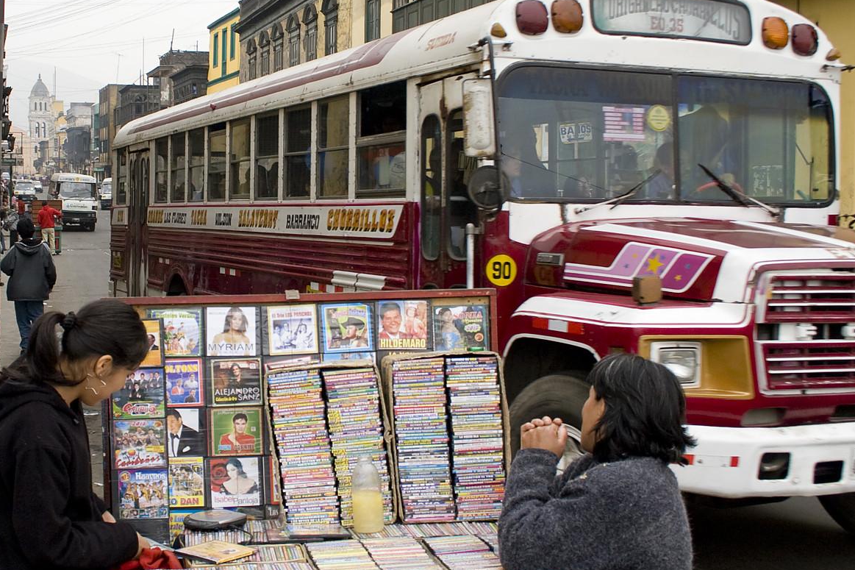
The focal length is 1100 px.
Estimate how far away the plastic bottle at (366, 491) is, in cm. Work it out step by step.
Endpoints: (365, 457), (369, 534)
Actual size ≈ 25.9 cm
Apparent size = √((369 − 365)² + (534 − 457)²) = 77 px
Distance from the camera = focal length × actual size ÷ apparent size = 1100 × 25.9 ÷ 77 = 370.0 cm
